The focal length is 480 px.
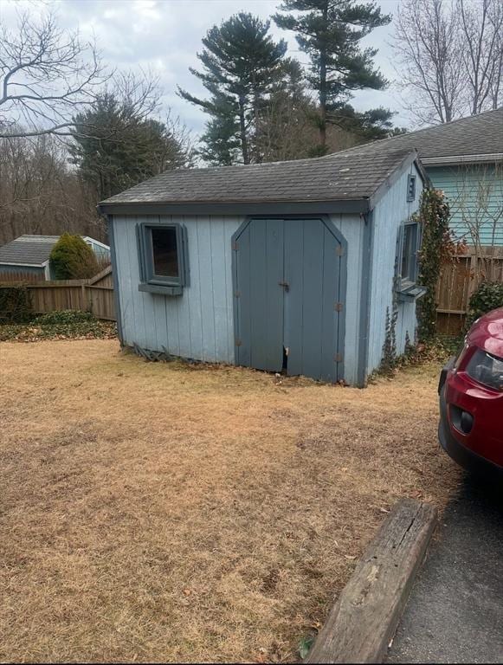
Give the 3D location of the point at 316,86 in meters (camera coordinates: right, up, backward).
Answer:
(2.85, 10.83, -20.95)

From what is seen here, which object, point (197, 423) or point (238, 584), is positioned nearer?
point (238, 584)

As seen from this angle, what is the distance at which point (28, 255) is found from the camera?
1766cm

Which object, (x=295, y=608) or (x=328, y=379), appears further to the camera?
(x=328, y=379)

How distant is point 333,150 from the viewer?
2167cm

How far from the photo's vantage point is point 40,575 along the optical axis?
7.83ft

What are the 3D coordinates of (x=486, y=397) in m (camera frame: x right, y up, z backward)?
(1.21, -0.33, -2.46)

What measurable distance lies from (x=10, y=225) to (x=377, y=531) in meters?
27.7

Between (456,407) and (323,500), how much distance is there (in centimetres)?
101

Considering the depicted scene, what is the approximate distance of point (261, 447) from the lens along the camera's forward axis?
3.82 m

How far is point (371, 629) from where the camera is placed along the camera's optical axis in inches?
72.1

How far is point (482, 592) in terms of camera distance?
86.8 inches

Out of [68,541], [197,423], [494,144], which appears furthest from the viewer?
[494,144]

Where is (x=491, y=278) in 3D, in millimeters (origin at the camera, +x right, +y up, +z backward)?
(4143, 935, -8234)

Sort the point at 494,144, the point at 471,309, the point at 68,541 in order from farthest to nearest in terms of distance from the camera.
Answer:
the point at 494,144
the point at 471,309
the point at 68,541

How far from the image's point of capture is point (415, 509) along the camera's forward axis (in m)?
2.71

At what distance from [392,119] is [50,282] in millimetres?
16687

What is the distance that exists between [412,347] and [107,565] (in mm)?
5731

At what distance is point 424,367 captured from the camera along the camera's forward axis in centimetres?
666

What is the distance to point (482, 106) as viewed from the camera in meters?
20.5

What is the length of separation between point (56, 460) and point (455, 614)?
9.71 ft

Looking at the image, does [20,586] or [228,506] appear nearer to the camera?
[20,586]

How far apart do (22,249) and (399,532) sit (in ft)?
62.2
